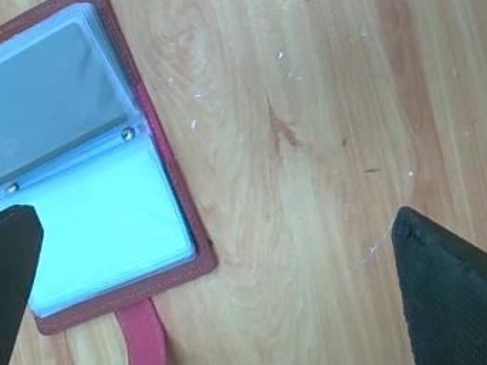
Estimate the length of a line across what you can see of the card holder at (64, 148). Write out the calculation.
Real size: about 19.0 cm
Edge pixels: (8, 23), (165, 360)
Apparent size = sqrt((165 - 8)^2 + (360 - 23)^2) = 372 px
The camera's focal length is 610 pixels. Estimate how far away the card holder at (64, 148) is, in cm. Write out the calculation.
Distance = focal length * real size / apparent size = 610 * 19.0 / 372 = 31.2 cm
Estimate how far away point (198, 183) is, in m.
0.305
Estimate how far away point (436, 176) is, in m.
0.280
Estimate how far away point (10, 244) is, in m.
0.133
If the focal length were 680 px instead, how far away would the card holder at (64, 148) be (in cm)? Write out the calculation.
Distance = focal length * real size / apparent size = 680 * 19.0 / 372 = 34.7 cm
